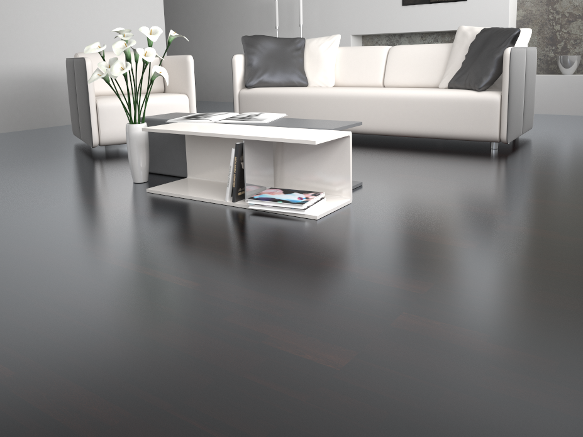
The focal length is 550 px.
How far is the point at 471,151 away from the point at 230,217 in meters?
1.95

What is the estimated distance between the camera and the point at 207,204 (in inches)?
97.1

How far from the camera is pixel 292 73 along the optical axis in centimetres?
454

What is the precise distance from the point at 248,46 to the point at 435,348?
12.3 feet

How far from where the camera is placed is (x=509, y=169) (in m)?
2.99

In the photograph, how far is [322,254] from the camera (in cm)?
182

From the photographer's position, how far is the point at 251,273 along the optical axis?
5.52 ft

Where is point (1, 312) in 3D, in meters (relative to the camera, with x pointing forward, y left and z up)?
(1.48, 0.75, -0.24)

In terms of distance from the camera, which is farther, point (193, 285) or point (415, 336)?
point (193, 285)

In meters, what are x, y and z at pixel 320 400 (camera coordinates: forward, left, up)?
(1.08, -0.05, -0.34)

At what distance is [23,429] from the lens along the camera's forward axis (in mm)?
1031

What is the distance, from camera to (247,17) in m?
7.33

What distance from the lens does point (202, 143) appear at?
2806 millimetres

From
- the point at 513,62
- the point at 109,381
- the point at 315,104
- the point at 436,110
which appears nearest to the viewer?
the point at 109,381

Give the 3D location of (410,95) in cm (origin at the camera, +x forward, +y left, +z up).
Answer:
(373, -82, 84)

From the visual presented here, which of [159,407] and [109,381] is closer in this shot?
[159,407]

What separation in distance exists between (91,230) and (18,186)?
1034mm

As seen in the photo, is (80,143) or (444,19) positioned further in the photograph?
(444,19)

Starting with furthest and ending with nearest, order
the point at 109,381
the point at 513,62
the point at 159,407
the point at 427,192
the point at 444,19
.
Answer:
the point at 444,19 > the point at 513,62 > the point at 427,192 > the point at 109,381 > the point at 159,407

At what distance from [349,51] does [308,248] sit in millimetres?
3133

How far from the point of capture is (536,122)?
4.83 m

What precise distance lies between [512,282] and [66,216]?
1.74 m

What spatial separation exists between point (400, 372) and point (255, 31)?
681cm
